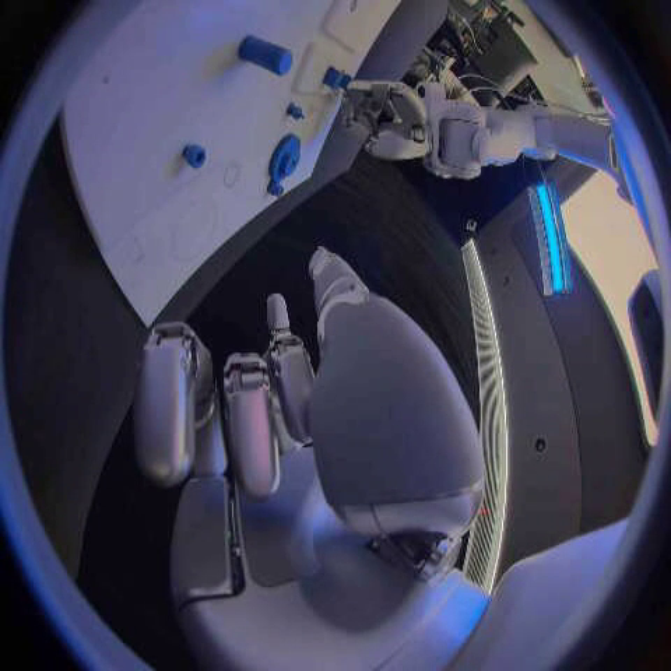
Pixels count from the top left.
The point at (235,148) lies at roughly 14 centimeters from the camera.
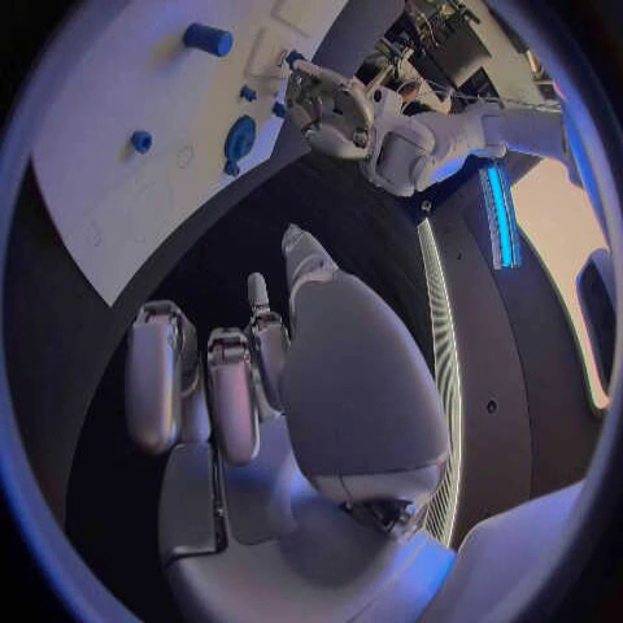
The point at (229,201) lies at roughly 33 centimeters from the camera.
